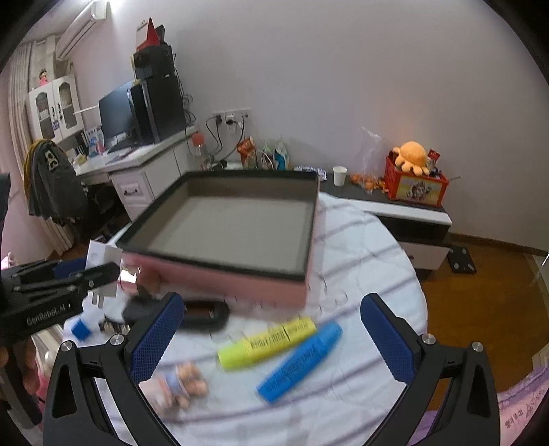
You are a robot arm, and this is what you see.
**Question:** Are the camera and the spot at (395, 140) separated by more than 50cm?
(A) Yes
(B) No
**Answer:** (A) Yes

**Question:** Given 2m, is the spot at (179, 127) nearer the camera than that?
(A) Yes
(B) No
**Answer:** (A) Yes

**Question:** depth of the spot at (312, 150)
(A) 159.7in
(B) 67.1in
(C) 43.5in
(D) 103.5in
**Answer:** (C) 43.5in

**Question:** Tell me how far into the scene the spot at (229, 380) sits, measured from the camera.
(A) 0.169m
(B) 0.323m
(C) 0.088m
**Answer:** (A) 0.169m

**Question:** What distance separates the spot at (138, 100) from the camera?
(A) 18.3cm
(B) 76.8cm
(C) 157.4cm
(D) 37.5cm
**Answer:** (B) 76.8cm

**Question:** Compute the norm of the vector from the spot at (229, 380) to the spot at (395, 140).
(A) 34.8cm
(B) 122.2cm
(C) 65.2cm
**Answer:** (B) 122.2cm

